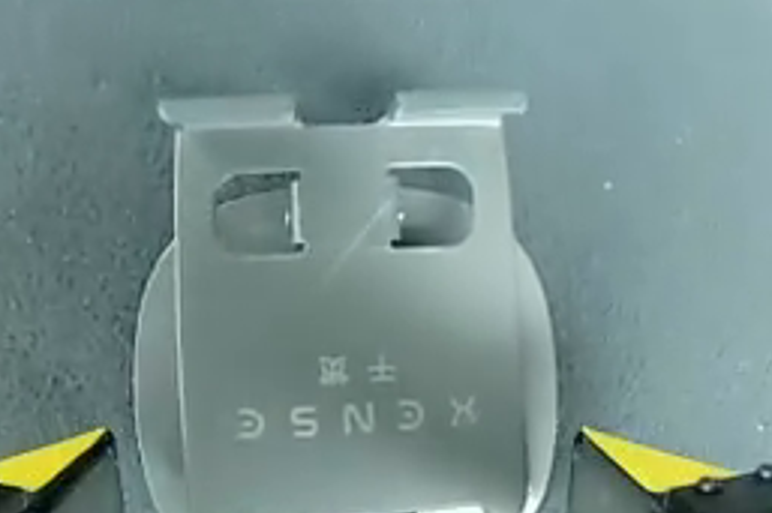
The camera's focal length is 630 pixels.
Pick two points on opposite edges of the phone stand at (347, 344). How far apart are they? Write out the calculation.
Actual size: about 8.6 cm
Edge pixels: (135, 352), (552, 338)
Apparent size = sqrt((552 - 135)^2 + (352 - 338)^2) = 417 px
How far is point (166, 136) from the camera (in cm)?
12.9
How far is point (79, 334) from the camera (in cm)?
12.2
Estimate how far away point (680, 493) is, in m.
0.073
